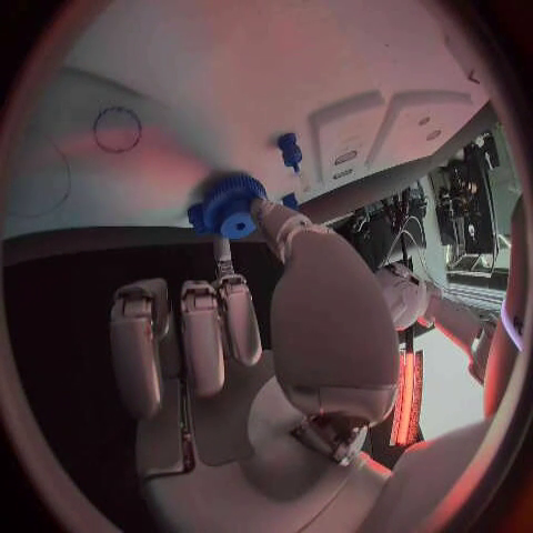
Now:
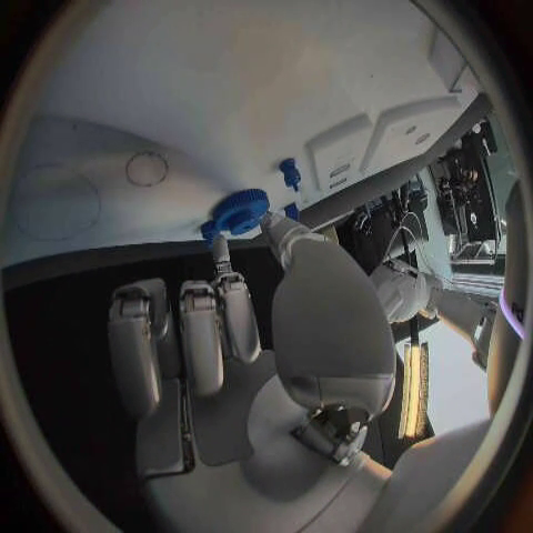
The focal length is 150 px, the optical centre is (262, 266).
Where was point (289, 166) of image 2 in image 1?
[289, 141]
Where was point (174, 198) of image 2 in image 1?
[153, 171]
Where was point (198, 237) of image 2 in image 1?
[184, 223]
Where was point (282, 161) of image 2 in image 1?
[281, 136]
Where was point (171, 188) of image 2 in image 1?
[148, 157]
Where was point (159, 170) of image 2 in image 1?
[131, 131]
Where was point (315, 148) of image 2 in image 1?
[321, 122]
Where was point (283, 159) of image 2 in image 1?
[282, 133]
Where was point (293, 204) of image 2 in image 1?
[292, 195]
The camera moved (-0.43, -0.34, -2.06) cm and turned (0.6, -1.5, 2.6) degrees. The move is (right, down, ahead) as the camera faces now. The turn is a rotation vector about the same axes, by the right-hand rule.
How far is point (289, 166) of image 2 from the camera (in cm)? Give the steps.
In image 1: (289, 141)
Lens distortion: too large to triangulate
Depth ~ 10.9 cm
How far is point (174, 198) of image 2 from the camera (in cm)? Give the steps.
In image 1: (153, 171)
Lens distortion: too large to triangulate
Depth ~ 9.4 cm
